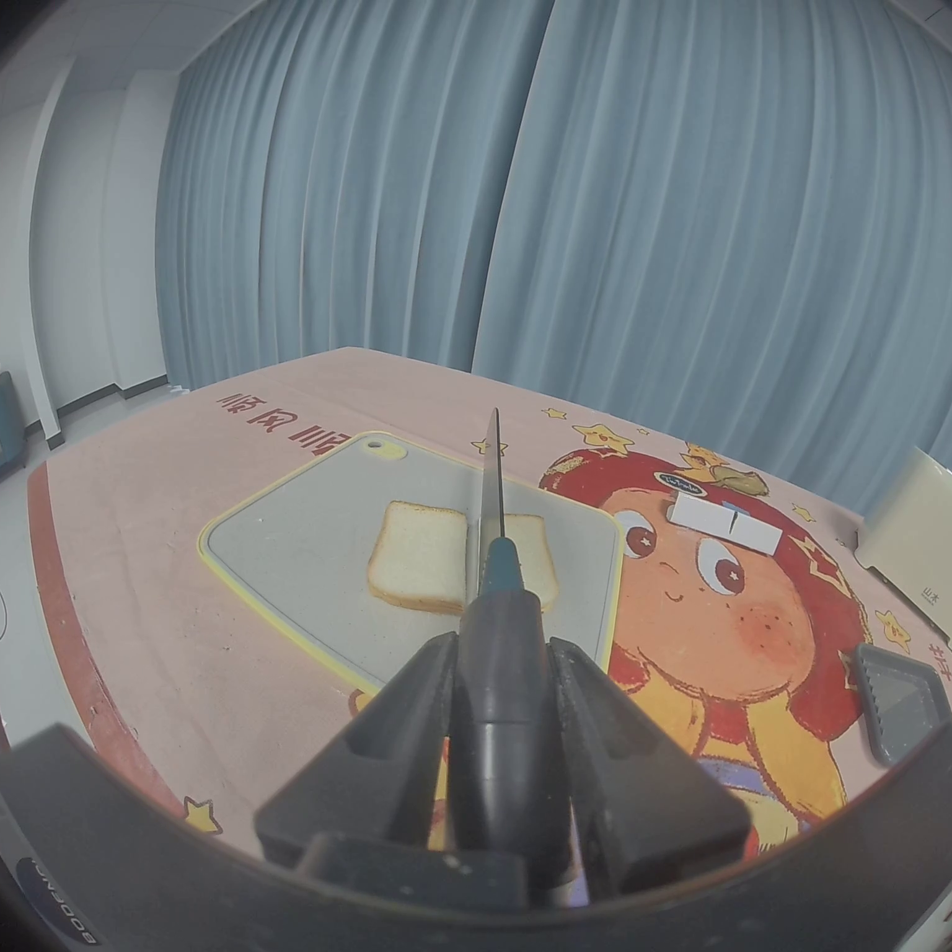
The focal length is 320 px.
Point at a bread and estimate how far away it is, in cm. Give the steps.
Position in the image: (417, 563)
Edges: (374, 550), (465, 564)
Span in pixels = √((465 − 374)² + (564 − 550)²) = 92 px
True span ≈ 5.3 cm
Distance from the camera = focal length × true span ÷ span in pixels = 320 × 5.3 ÷ 92 = 18.4 cm
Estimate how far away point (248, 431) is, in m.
0.28
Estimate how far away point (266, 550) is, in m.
0.17
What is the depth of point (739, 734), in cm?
11.8
